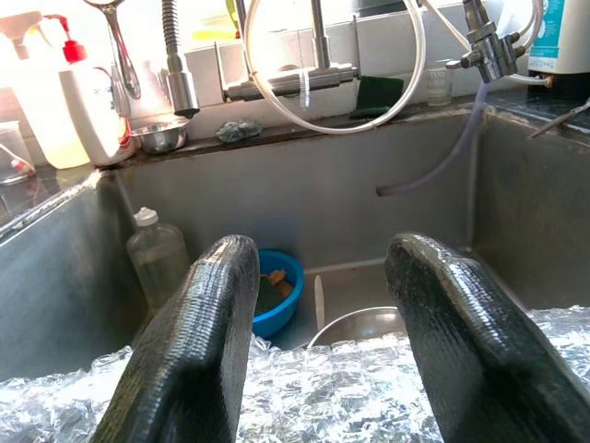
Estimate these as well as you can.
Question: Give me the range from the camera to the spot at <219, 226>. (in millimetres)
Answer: 567

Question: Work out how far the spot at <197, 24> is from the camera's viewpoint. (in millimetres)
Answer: 559

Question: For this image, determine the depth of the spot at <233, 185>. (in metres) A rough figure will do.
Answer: 0.54

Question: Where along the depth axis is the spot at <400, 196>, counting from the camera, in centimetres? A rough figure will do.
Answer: 55

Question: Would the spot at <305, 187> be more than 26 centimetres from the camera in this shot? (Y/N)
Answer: Y.

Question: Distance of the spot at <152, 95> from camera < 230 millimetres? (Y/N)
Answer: N.

